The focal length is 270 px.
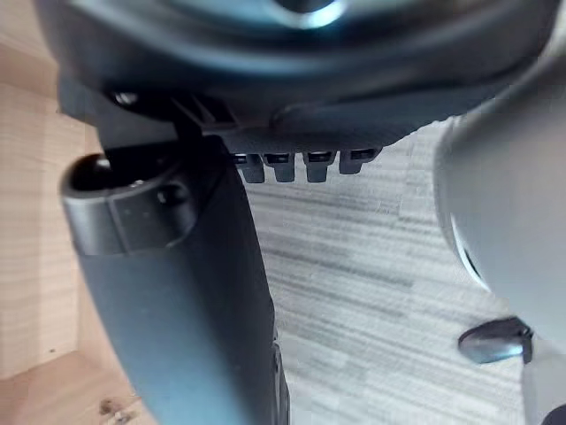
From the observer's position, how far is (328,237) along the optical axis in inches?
24.31

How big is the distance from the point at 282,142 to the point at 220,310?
0.158 feet

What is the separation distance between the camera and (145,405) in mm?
68

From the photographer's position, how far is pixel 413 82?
0.06 m

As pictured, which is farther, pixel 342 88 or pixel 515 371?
pixel 515 371

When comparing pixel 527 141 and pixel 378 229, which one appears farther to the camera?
pixel 378 229

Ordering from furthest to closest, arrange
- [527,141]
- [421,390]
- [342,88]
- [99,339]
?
[99,339] > [421,390] > [527,141] > [342,88]

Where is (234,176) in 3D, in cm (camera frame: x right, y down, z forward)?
(-1.4, -1.0, 7.0)

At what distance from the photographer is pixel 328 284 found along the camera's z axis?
62.2 centimetres

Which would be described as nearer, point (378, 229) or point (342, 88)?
point (342, 88)

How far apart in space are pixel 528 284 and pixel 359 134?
0.11m

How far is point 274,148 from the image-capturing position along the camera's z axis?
0.267 feet

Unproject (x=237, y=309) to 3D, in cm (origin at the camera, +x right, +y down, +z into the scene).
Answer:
(-1.3, 2.5, 7.0)

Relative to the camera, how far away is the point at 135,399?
0.72 metres

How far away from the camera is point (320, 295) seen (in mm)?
631

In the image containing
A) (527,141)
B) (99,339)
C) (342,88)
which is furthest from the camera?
(99,339)

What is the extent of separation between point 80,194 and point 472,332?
648mm

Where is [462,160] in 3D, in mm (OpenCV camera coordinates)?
(92, -29, 140)

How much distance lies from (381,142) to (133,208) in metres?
0.07

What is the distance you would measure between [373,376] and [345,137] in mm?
663

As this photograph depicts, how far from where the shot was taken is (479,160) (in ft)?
0.43

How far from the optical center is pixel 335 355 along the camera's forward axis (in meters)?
0.62

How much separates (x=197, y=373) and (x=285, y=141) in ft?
0.21
